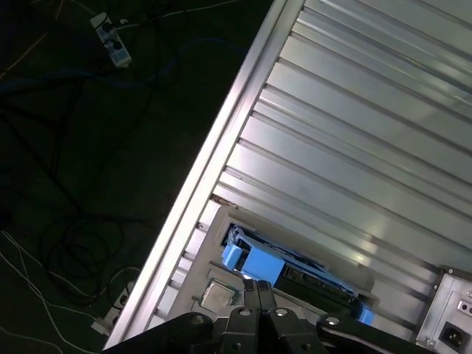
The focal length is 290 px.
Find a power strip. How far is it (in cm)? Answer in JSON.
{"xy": [108, 36], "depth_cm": 116.1}
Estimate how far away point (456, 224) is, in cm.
37.8
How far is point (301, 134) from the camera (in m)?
0.38
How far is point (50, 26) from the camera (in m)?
1.17
